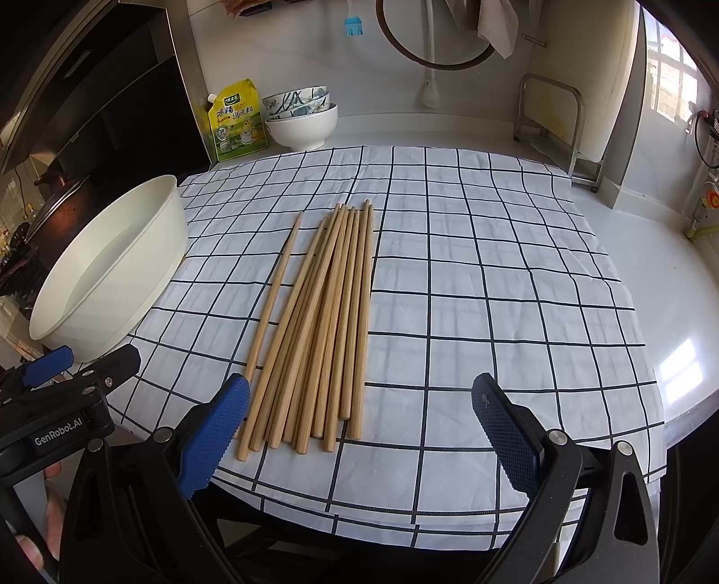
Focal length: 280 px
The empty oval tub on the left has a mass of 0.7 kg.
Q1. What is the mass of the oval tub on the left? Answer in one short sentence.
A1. The oval tub has a mass of 0.7 kg.

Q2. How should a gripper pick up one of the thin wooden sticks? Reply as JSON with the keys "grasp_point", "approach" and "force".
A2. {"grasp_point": "near the middle of the stick", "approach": "from above, jaws closing across its length", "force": "gentle"}

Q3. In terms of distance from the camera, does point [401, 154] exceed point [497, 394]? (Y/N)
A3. Y

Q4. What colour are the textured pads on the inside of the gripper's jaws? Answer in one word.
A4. Blue

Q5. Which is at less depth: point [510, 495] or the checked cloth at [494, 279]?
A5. Point [510, 495]

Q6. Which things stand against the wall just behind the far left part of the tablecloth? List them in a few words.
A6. A yellow pouch, stacked bowls

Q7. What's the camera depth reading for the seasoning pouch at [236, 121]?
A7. About 451 millimeters

